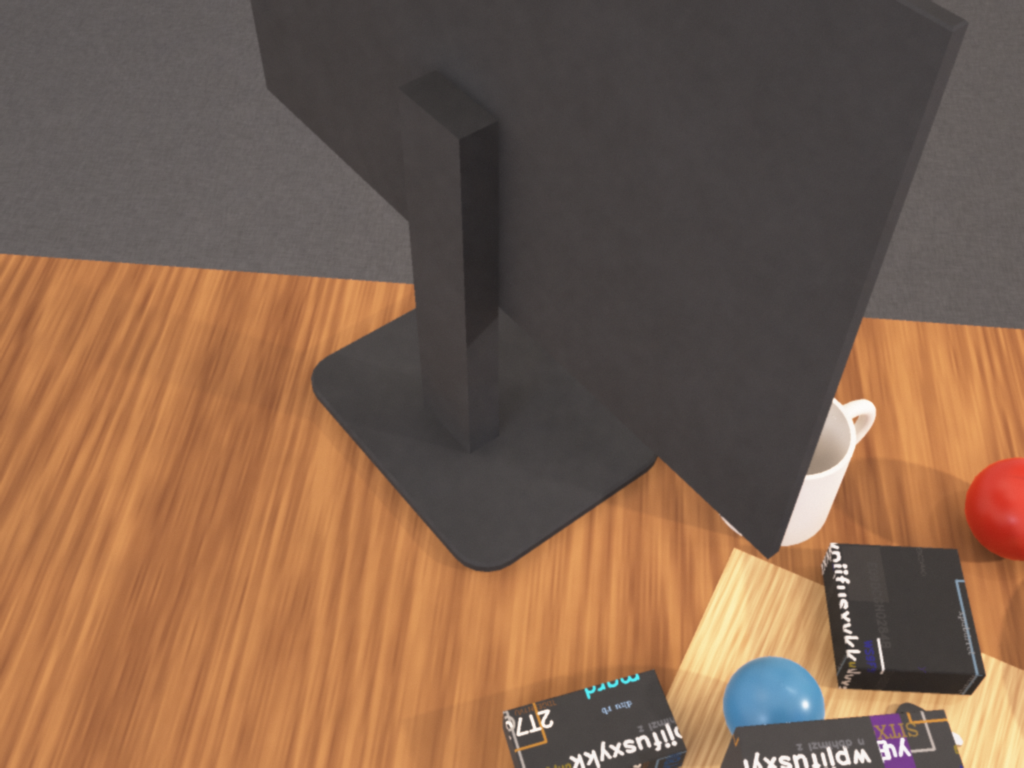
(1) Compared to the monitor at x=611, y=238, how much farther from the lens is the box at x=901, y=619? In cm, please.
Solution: 12.9
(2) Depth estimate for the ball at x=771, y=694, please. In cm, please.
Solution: 62.5
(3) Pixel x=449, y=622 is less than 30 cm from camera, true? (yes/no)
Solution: no
